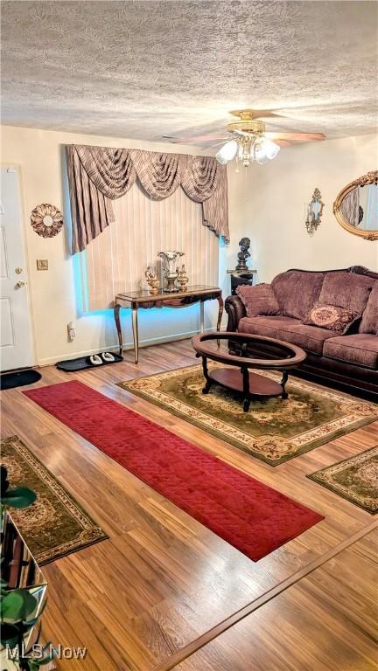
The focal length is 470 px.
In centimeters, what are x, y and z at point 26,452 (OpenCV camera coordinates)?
(-114, 82, 328)

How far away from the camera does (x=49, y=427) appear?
145 inches

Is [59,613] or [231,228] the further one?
[231,228]

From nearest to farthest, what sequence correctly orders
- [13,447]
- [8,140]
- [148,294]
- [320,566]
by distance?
[320,566], [13,447], [8,140], [148,294]

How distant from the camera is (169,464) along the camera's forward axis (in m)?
3.11

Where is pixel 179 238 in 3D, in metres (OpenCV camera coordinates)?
(-0.12, -1.26, 6.08)

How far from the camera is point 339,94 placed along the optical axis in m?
3.23

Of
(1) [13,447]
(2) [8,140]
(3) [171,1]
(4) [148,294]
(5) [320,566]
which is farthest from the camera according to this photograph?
(4) [148,294]

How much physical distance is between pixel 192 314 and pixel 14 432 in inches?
134

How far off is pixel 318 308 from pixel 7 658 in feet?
14.3

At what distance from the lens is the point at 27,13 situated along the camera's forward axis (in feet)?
6.20

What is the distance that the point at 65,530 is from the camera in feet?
8.09

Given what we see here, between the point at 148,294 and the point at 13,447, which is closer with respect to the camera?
the point at 13,447

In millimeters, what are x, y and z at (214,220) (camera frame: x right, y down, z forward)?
(347, -1548, 6289)

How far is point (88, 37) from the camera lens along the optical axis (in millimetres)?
2143

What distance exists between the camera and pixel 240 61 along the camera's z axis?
249 centimetres

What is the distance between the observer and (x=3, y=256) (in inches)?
186

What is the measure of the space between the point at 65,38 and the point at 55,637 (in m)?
2.57

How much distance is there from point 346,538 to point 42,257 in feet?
13.2

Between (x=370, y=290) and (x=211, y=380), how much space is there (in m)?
2.02

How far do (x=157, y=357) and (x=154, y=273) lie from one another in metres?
1.09

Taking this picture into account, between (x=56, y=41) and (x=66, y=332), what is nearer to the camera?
(x=56, y=41)

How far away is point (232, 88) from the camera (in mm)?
2990
